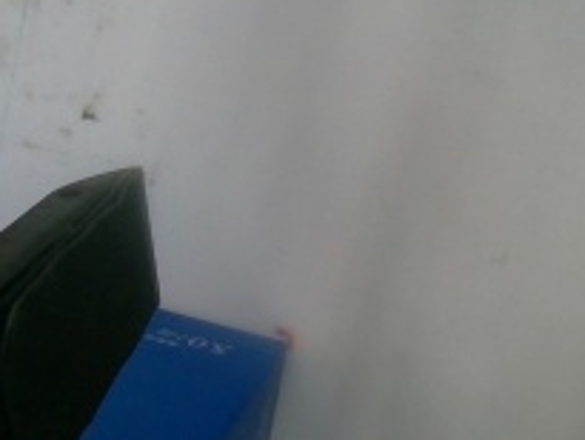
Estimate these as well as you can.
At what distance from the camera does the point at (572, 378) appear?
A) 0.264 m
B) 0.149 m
A)
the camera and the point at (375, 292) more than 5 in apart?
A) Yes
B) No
A)
